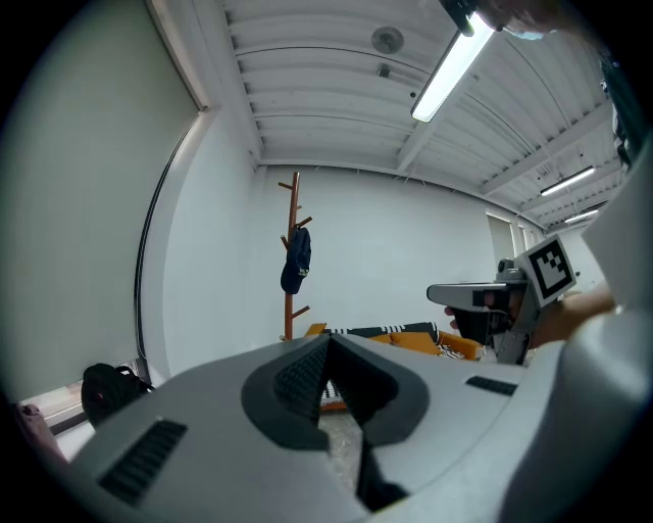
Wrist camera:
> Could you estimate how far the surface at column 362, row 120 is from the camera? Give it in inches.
About 49 inches.
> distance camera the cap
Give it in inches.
About 23 inches.
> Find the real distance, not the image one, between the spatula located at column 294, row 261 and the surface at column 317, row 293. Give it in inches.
I don't see a spatula.
